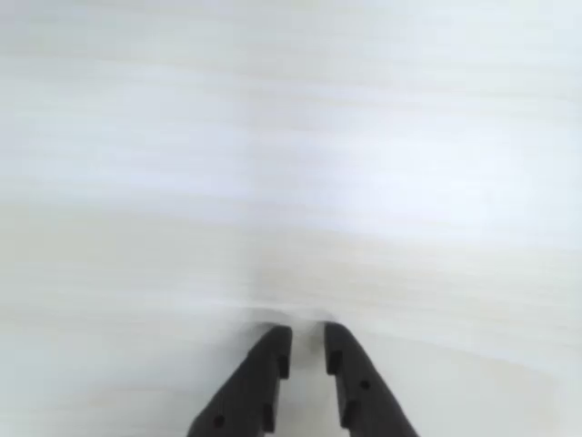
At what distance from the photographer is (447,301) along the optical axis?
124mm

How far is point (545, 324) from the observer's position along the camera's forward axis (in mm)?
122

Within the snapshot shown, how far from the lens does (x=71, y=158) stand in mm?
127

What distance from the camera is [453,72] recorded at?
0.121m

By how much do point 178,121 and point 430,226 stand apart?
0.107 meters

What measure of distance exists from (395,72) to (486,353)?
11.5 cm

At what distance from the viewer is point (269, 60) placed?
0.123 meters

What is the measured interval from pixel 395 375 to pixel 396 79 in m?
0.115

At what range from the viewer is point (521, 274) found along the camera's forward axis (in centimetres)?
12.2

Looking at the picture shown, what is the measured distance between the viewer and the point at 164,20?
12.4 centimetres

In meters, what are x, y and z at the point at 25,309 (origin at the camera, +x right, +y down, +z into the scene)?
(-0.099, 0.029, 0.130)

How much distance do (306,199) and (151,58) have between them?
8.3 cm

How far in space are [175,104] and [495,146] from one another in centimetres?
12.4

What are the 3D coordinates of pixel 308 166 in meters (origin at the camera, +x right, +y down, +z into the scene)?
(0.017, -0.029, 0.124)

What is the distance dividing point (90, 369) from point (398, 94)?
0.164 m

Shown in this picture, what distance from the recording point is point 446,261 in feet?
0.403

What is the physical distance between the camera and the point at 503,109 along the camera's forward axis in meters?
0.120

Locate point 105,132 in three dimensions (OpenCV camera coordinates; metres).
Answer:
(-0.064, -0.043, 0.127)
